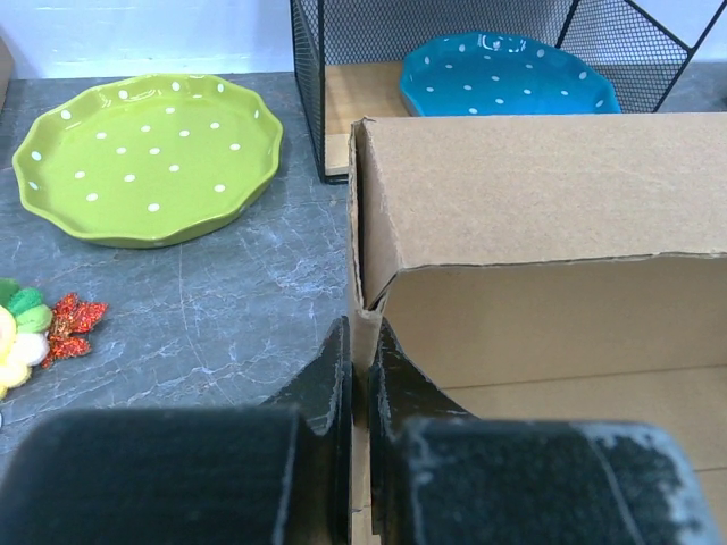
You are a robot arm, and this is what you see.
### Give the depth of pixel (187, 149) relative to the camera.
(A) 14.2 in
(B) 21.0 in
A

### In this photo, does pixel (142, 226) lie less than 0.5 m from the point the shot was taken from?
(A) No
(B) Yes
B

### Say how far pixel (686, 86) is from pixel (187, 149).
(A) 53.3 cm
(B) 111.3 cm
A

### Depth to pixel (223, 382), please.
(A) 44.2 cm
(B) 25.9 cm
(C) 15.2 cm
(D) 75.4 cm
B

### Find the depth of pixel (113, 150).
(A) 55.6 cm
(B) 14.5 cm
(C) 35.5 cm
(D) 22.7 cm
C

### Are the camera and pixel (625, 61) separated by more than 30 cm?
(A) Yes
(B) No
A

